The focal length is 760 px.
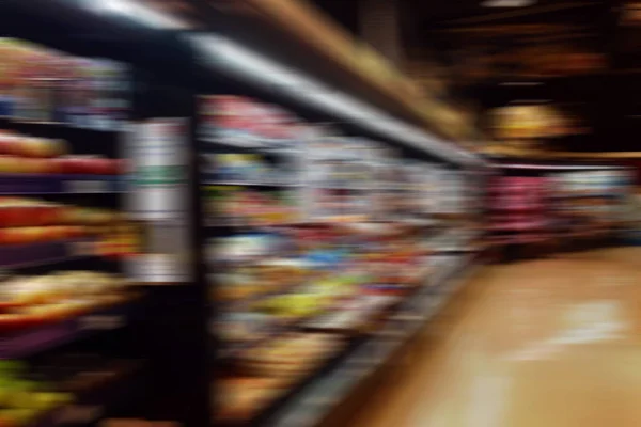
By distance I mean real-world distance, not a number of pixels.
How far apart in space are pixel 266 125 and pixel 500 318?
349 cm

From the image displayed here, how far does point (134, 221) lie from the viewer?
2.11 meters

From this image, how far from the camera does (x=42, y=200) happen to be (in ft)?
7.18

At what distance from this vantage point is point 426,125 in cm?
535

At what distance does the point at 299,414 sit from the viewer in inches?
111

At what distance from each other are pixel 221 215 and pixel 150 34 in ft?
1.91

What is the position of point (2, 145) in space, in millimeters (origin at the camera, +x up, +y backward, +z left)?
(172, -1936, 806)

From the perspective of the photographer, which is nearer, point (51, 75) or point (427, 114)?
point (51, 75)

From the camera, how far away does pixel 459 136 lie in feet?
24.1

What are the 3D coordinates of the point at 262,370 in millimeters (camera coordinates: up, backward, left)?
(-541, -2623, 200)

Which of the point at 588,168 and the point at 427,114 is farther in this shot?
the point at 588,168

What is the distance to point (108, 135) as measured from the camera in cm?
230

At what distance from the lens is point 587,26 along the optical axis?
395 inches

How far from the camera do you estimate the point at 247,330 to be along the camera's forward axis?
253 centimetres

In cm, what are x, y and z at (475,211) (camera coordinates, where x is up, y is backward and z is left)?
(2, -879, -179)

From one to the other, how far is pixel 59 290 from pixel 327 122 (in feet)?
6.19

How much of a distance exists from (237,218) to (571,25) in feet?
27.5

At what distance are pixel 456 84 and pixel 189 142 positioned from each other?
10.0 m

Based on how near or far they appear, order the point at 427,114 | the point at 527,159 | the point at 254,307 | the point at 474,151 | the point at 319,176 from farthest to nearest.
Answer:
the point at 527,159 → the point at 474,151 → the point at 427,114 → the point at 319,176 → the point at 254,307

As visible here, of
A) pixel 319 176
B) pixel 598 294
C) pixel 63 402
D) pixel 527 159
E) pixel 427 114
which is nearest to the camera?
pixel 63 402

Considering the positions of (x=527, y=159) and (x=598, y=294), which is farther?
(x=527, y=159)

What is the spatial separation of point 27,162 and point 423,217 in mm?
4308

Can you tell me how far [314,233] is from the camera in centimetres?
344
